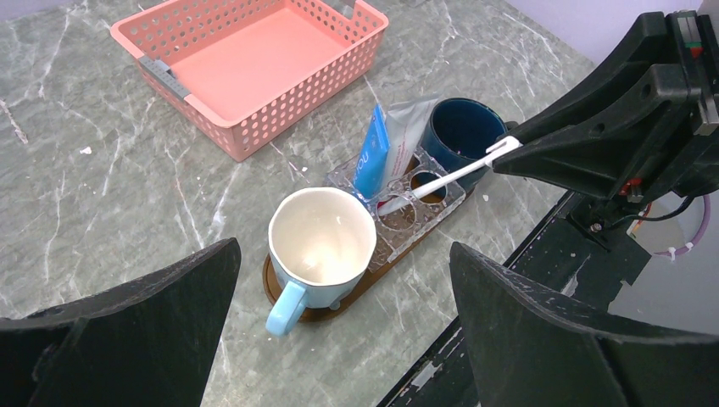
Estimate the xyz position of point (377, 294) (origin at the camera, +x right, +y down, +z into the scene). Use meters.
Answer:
(0.021, 0.099, 0.407)

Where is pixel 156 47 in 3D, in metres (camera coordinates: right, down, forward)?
(-0.268, -0.209, 0.481)

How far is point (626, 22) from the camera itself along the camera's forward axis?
63.9 cm

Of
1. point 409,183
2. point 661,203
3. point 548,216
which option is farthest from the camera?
point 661,203

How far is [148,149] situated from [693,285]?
721 millimetres

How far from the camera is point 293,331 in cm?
37.4

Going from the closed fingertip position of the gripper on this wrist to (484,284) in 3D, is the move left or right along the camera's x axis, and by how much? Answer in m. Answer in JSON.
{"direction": "right", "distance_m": 0.043}

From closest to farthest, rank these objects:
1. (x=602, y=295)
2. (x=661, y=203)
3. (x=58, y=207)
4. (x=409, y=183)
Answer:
(x=409, y=183)
(x=58, y=207)
(x=602, y=295)
(x=661, y=203)

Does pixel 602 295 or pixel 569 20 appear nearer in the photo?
pixel 602 295

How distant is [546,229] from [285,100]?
37.5 cm

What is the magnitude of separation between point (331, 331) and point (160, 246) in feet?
0.68

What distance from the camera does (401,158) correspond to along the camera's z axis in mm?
341

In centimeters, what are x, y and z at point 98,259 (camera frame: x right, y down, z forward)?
(-27.0, 5.6, 37.7)

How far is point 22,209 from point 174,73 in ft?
0.81

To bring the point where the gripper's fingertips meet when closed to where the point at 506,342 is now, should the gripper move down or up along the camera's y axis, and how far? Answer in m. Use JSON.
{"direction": "down", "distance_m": 0.017}

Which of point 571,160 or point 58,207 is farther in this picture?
point 58,207

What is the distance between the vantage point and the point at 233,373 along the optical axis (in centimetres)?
34.7

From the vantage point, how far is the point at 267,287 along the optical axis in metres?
0.38

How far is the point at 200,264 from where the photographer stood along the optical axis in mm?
114

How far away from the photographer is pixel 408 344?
386 mm

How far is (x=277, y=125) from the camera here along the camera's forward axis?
46.6 centimetres

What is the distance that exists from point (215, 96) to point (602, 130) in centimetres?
45.6

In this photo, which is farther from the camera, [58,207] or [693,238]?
[693,238]

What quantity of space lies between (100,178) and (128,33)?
0.18 m

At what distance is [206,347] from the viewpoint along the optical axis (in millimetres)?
119

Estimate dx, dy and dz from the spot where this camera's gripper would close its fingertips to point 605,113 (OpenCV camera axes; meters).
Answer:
(0.150, -0.071, 0.061)

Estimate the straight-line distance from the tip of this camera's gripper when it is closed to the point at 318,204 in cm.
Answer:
16.0
